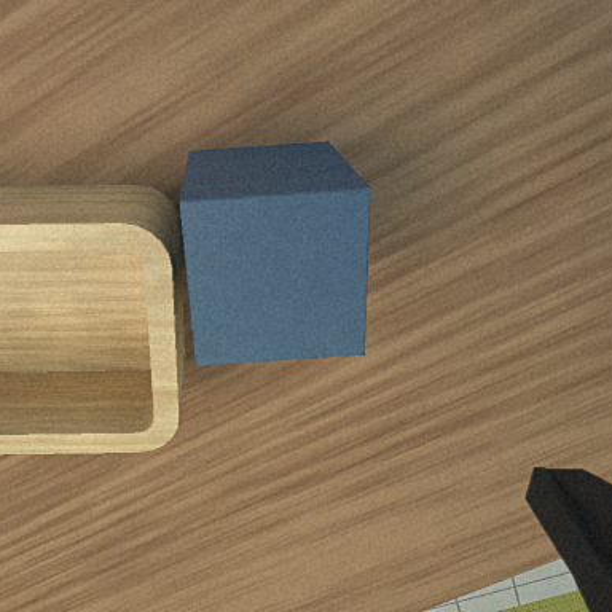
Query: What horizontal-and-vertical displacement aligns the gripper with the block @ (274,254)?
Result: 12 millimetres right; 12 millimetres up
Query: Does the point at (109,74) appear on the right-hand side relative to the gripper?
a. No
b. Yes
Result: a
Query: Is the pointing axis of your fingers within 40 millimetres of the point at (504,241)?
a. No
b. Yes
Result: a
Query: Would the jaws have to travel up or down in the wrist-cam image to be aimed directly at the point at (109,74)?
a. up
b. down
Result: a
